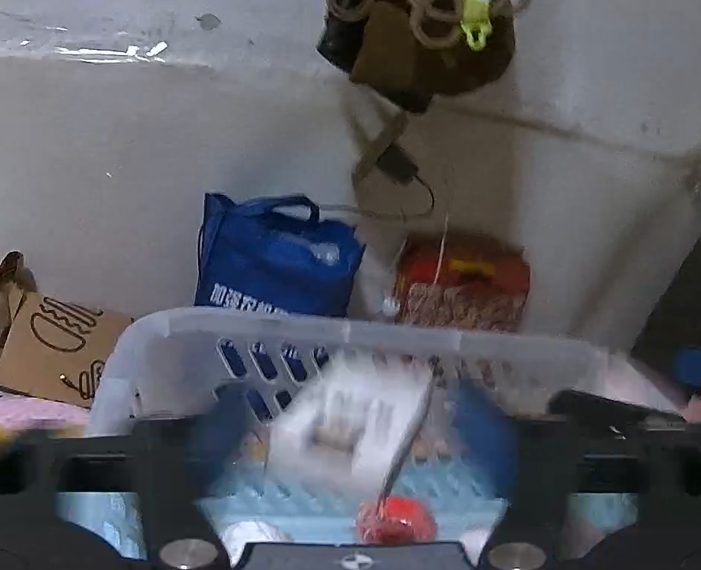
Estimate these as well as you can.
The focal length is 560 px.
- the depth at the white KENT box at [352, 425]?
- ~5.5 in.
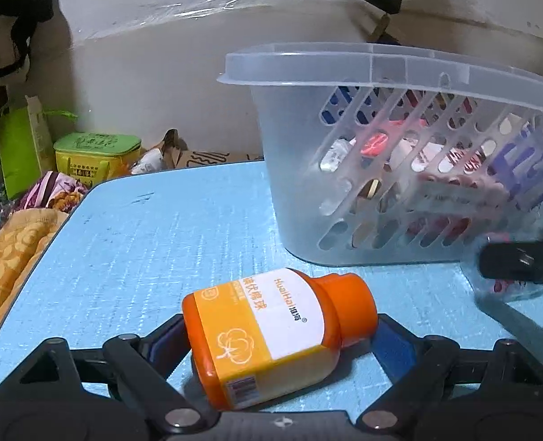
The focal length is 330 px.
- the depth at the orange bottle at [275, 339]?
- ~4.5 in.
